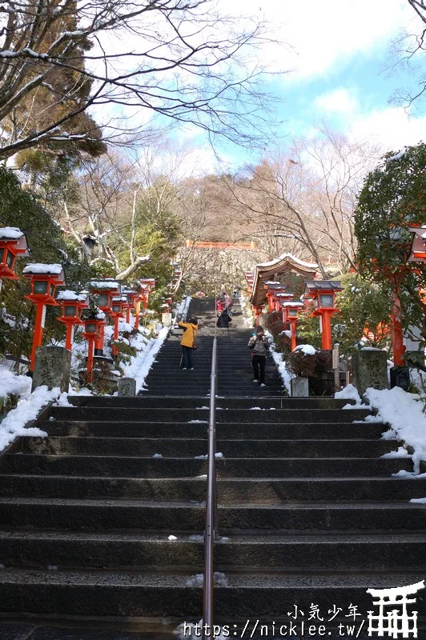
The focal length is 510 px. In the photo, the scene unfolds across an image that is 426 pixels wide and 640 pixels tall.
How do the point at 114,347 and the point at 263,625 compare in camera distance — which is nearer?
the point at 263,625

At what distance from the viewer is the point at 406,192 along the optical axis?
6344 mm

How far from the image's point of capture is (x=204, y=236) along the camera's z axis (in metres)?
30.9

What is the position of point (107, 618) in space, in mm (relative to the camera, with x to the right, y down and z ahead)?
(-630, 1784, 3078)

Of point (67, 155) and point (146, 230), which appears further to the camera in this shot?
point (146, 230)

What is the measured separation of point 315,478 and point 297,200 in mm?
17324

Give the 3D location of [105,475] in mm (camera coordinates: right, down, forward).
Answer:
(-962, 1391, 4598)

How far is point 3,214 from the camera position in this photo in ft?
30.1

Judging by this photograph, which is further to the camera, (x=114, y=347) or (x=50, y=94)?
(x=114, y=347)

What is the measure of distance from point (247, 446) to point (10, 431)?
2302 millimetres

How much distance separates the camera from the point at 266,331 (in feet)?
64.2

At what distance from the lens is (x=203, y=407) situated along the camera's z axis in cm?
623

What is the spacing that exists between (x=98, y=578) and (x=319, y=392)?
8.65 m

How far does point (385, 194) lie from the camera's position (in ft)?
21.4

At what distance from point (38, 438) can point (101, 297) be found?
7.29 meters

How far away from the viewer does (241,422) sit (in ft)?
18.5

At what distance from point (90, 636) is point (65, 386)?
149 inches

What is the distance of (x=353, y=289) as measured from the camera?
14.8 m

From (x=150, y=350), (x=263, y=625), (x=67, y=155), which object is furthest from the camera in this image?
(x=150, y=350)

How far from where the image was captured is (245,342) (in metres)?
18.9

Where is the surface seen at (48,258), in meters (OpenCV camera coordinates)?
(-3.27, -1.22, 10.24)

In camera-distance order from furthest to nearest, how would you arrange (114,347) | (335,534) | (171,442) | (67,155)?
(114,347) > (67,155) > (171,442) > (335,534)

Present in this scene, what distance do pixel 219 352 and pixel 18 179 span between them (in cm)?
869
